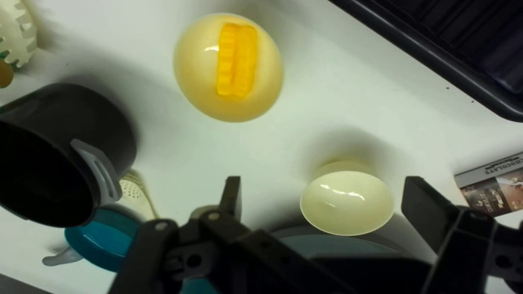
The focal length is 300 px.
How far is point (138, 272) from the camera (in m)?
0.086
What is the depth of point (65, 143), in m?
0.226
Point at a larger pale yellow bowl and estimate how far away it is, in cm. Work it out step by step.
Position in the image: (191, 77)
Edges: (173, 67), (282, 67)
Span in pixels = 282 - 173 = 109 px
Actual span ≈ 8.2 cm
Depth = focal length × actual span / span in pixels = 300 × 8.2 / 109 = 22.6 cm
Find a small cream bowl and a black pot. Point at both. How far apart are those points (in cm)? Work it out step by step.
Small cream bowl: pixel (347, 201), depth ≈ 30.2 cm
Black pot: pixel (81, 119), depth ≈ 24.9 cm
Difference in the image plane ≈ 24.9 cm
Depth difference = 30.2 - 24.9 = 5.3 cm
Distance = √(difference in the image plane² + depth difference²) = √(24.9² + 5.3²) = 25.5 cm
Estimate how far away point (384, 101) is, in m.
0.246
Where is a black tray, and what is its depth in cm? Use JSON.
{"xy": [441, 53], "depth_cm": 19.0}
